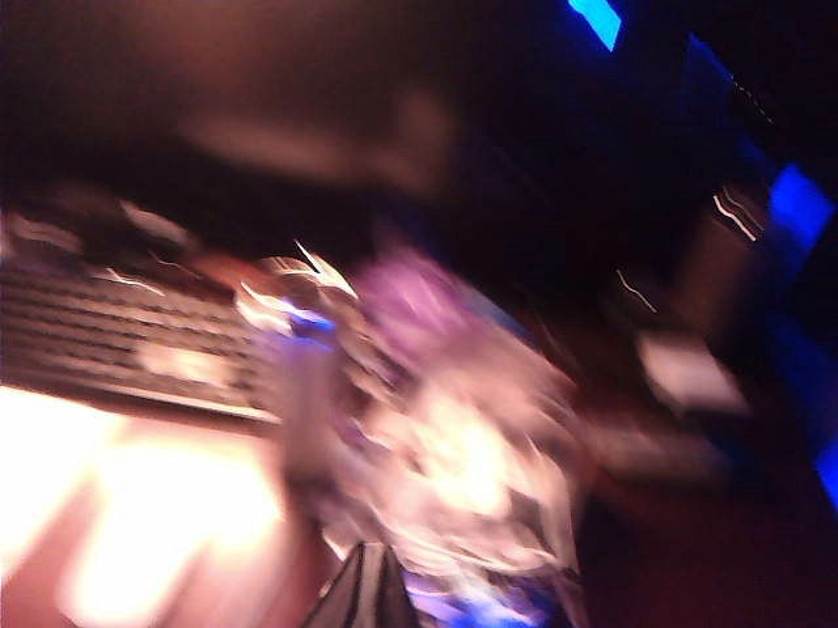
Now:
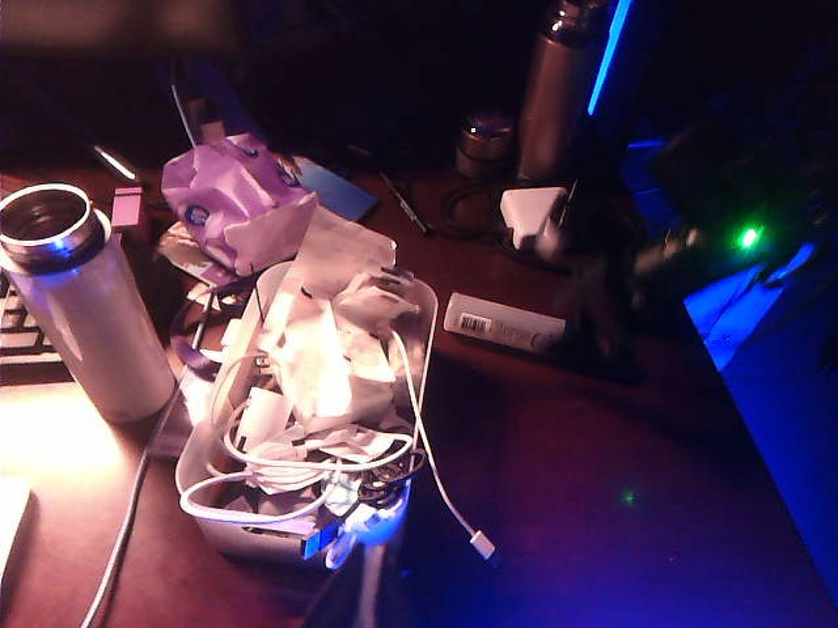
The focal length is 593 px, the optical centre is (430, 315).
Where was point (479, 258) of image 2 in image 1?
[625, 403]
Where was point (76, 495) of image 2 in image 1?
[242, 535]
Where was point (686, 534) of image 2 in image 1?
out of view
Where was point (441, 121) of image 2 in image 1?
[600, 275]
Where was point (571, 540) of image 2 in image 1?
out of view
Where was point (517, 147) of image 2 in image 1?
[673, 309]
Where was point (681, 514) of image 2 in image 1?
out of view
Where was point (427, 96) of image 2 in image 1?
[589, 252]
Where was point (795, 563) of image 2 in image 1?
out of view
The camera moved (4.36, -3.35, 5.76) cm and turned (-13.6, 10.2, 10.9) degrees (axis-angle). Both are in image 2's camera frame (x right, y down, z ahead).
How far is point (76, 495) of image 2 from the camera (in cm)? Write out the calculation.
Match in image 1: (242, 535)
Lens distortion: small
Corrected for the turn = (242, 535) rotated by (13.6, -10.2, -10.9) degrees = (168, 436)
Shift in x = 168 − 76 = 92 px
Pixels from centre = 168 − 430 = -262 px
Depth = (focal length × move right − pixels from centre × move ahead) / shift = (593 × 4.36 − (-262) × 5.76) / 92 = (2585.48 − (-1509.12)) / 92 = 4094.6 / 92 = 44.5 cm
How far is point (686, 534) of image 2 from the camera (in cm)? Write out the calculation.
Match in image 1: out of view, so can't triangulate
Depth ≈ 46.8 cm
